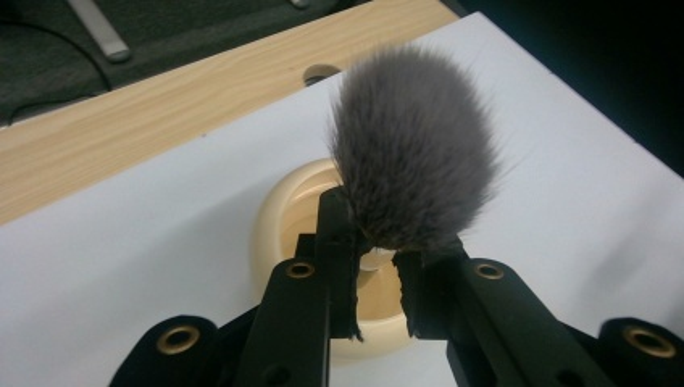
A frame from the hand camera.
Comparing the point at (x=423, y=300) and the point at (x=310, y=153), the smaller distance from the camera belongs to the point at (x=423, y=300).
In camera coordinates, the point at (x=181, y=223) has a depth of 0.250m.
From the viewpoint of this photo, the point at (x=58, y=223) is 0.234m away.
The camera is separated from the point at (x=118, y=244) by 0.235m.
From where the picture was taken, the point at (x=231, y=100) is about 0.343m away.
